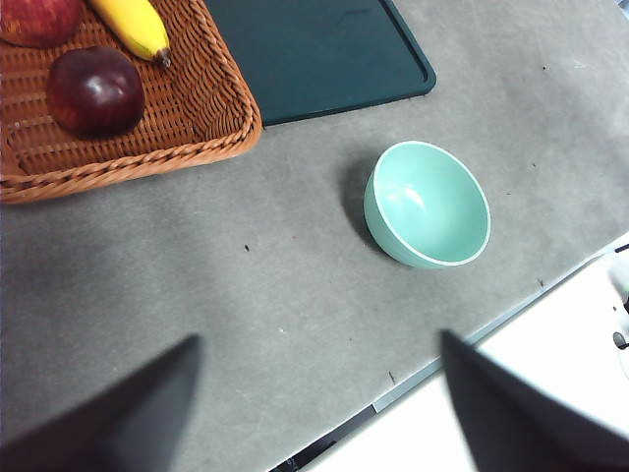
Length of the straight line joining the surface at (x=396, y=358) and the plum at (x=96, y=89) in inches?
approximately 11.7 inches
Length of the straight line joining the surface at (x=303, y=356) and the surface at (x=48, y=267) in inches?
approximately 7.3 inches
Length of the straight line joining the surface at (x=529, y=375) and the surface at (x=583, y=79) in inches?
approximately 19.9 inches
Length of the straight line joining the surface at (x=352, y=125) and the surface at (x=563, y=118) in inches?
approximately 13.7 inches
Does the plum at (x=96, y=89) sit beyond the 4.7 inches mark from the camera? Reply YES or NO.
YES
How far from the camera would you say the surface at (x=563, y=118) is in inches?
approximately 24.5 inches
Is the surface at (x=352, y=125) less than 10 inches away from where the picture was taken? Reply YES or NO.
NO
